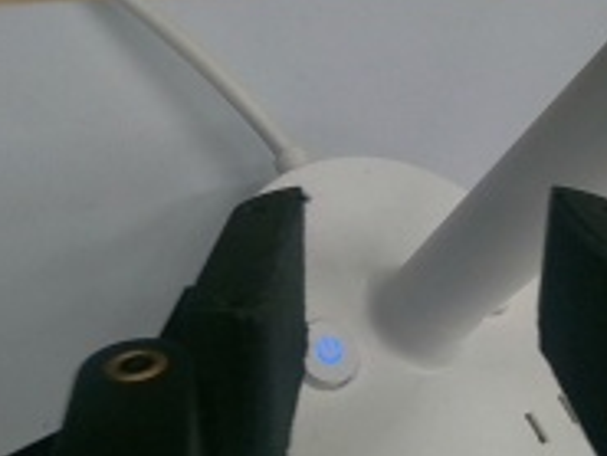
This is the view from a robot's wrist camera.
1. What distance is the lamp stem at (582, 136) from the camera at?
10.9 centimeters
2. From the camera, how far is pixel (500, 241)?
12.6 centimeters
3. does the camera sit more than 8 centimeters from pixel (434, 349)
yep
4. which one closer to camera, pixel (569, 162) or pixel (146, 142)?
pixel (569, 162)
